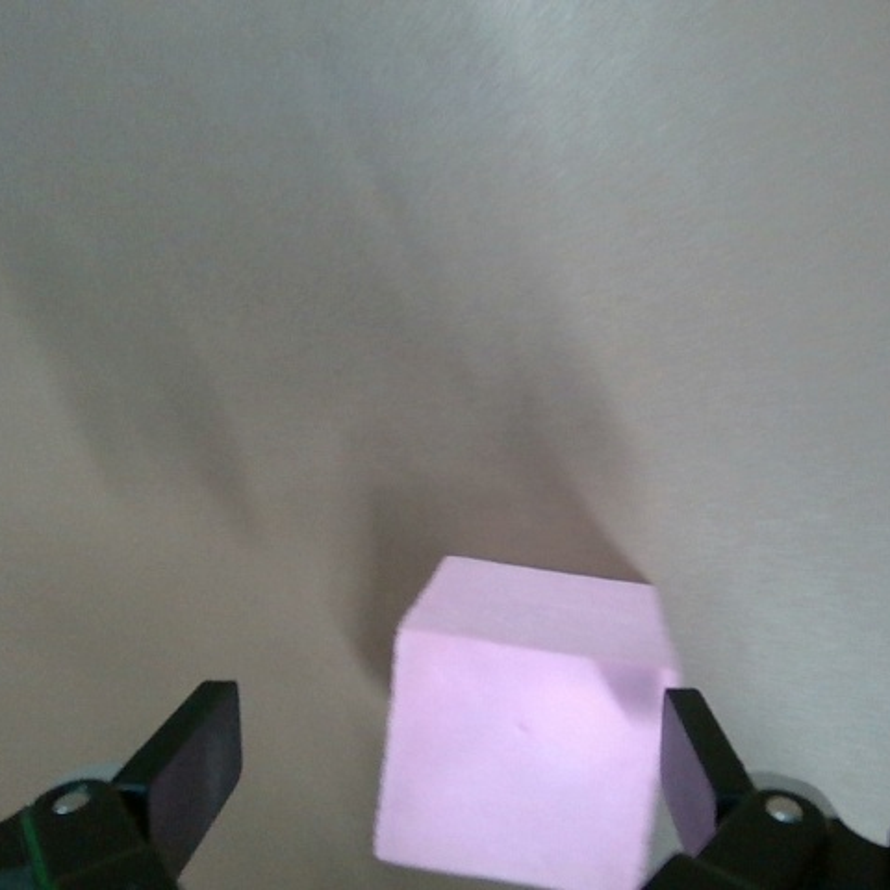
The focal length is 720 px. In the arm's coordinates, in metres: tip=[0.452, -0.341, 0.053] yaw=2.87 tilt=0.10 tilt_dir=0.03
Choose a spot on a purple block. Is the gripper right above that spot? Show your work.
Purple block: at (534, 675)
Going straight down, the gripper lands at: (453, 718)
Offset right in the picture ≈ 0.019 m
Offset up in the picture ≈ 0.011 m
Picture right, in the arm's axes = (cos(yaw), sin(yaw)) = (cos(2.87), sin(2.87)) = (-0.963, 0.268)
Picture up, in the arm's axes = (-sin(yaw), cos(yaw)) = (-0.268, -0.963)
Move = offset right * picture right + offset up * picture up = 0.019 * (-0.963, 0.268) + 0.011 * (-0.268, -0.963) = (-0.021, -0.006) m
Target = tip + move = (0.452, -0.341) + (-0.021, -0.006) = (0.431, -0.347) m
Distance to move = sqrt((-0.021)^2 + (-0.006)^2) = 0.022 m
Lined up (within 0.02 m)? 0.022 >= 0.02, so no
